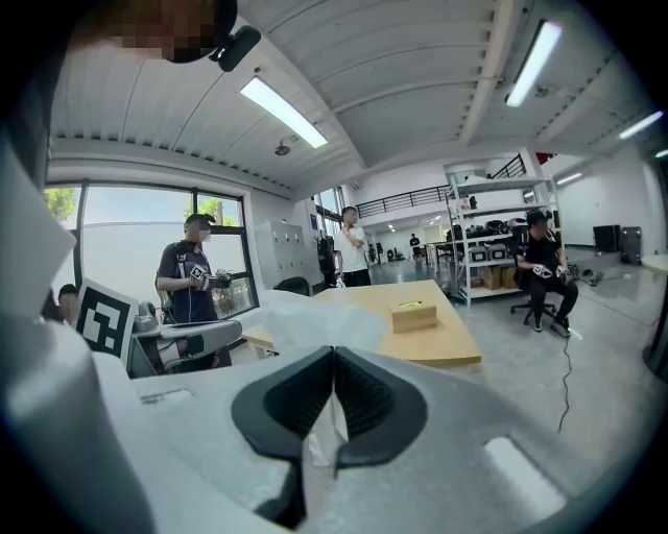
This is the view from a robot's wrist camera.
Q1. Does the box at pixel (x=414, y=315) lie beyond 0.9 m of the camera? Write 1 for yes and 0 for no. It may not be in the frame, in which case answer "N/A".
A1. 0

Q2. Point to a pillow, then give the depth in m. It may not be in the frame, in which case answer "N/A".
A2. N/A

